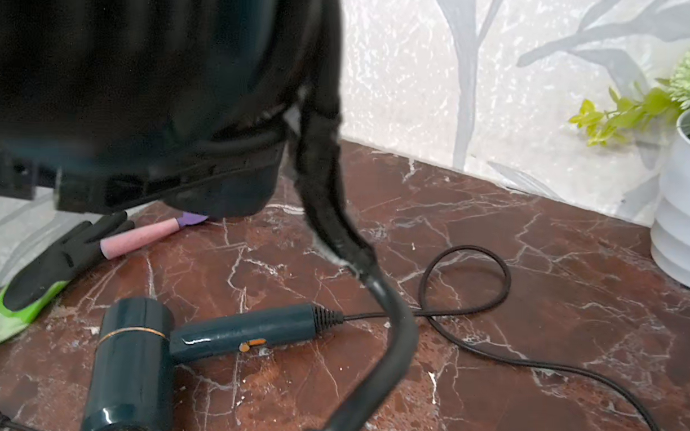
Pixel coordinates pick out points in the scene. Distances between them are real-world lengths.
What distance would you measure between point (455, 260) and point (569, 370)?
14.5 cm

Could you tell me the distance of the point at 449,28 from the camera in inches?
20.73

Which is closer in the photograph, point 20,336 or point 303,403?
point 303,403

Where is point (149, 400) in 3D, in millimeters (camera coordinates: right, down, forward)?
(-151, 133, 262)

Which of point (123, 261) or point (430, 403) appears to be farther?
point (123, 261)

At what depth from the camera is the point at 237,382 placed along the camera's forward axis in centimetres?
31.9

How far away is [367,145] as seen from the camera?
0.68 metres

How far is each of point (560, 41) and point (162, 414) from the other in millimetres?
513

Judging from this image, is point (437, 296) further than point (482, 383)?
Yes

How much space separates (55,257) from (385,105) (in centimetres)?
52.7

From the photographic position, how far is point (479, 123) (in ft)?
1.80

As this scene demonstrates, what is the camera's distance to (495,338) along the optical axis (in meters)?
0.34

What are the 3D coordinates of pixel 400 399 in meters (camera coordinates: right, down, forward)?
(0.043, 0.138, 0.297)

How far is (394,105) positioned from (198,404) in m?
0.49

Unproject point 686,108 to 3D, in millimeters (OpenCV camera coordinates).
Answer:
(277, -78, 362)

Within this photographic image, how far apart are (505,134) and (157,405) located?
494 millimetres

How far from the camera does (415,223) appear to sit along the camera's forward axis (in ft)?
1.57

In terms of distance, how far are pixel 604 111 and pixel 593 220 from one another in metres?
0.11

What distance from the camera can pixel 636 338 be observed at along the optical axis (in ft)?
1.07

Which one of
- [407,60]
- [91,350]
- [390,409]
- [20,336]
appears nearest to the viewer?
[390,409]

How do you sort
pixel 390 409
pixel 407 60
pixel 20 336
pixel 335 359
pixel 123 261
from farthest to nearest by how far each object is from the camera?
pixel 407 60
pixel 123 261
pixel 20 336
pixel 335 359
pixel 390 409

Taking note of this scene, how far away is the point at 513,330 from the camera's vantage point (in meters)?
0.34

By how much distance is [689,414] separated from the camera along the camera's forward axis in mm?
276
